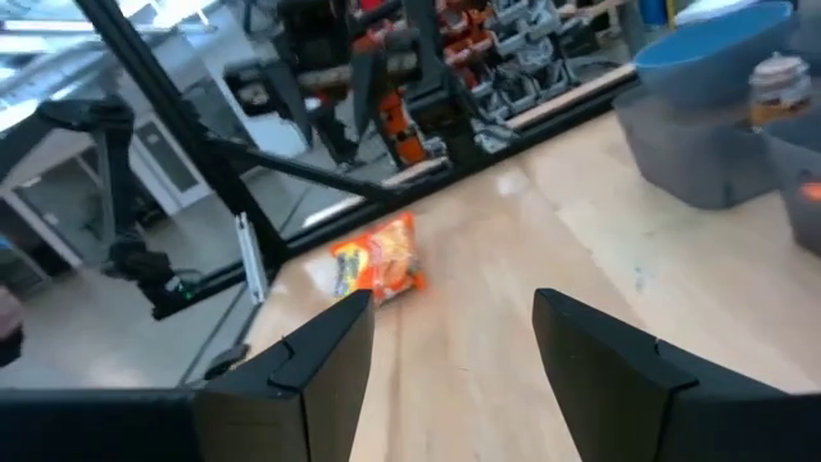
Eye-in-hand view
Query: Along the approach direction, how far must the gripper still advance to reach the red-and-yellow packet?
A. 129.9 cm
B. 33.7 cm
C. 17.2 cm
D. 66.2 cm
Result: B
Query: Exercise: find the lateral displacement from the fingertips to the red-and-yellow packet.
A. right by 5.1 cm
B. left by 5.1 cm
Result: B
